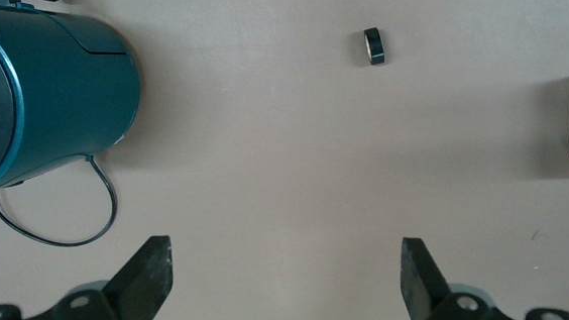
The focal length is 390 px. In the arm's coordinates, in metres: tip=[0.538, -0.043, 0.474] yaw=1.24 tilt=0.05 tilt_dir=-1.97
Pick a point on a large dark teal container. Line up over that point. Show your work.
Large dark teal container: at (55, 106)
Where the gripper would land: (318, 129)
Gap right in the picture ≈ -0.289 m
Gap up in the picture ≈ 0.053 m
Picture right, in the arm's axes = (cos(yaw), sin(yaw)) = (cos(1.24), sin(1.24)) = (0.325, 0.946)
Picture up, in the arm's axes = (-sin(yaw), cos(yaw)) = (-0.946, 0.325)
Move = gap right × picture right + gap up × picture up = -0.289 × (0.325, 0.946) + 0.053 × (-0.946, 0.325) = (-0.144, -0.256) m
Goal = tip + move = (0.538, -0.043) + (-0.144, -0.256) = (0.394, -0.299) m
Distance to move = √((-0.144)² + (-0.256)²) = 0.294 m
Lined up before the move (within 0.02 m)? 0.294 ≥ 0.02, so no
